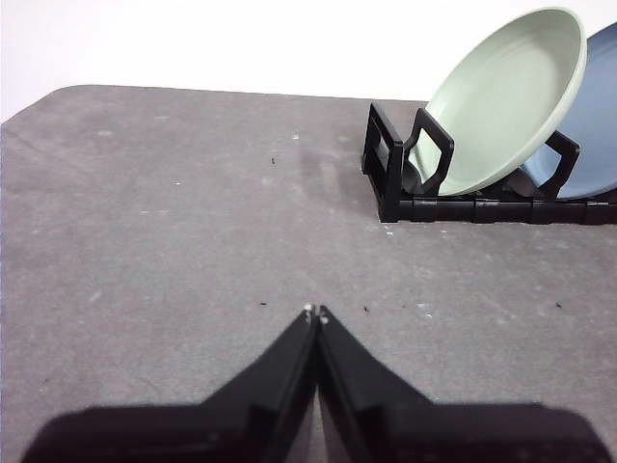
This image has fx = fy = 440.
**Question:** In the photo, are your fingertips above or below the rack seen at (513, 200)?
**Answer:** below

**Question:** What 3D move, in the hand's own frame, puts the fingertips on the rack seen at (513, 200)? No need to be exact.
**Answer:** 19 cm right / 5 cm down / 29 cm forward

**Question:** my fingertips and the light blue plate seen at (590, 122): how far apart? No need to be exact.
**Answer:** approx. 44 cm

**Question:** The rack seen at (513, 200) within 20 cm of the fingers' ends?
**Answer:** nope

